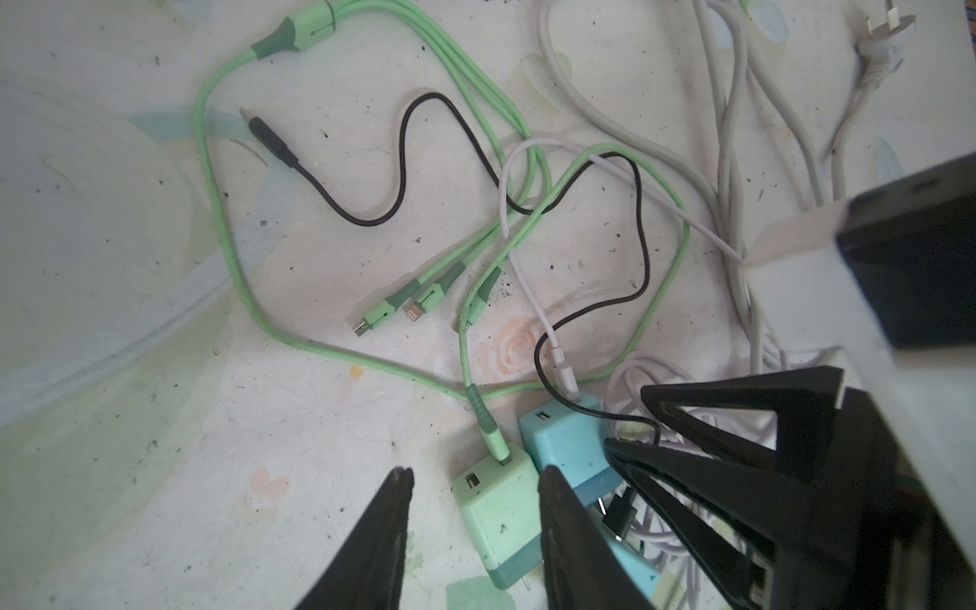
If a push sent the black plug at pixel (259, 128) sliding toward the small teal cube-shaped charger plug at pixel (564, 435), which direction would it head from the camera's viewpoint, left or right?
Right.
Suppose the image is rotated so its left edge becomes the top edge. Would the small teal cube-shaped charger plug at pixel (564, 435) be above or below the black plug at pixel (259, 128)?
Below.
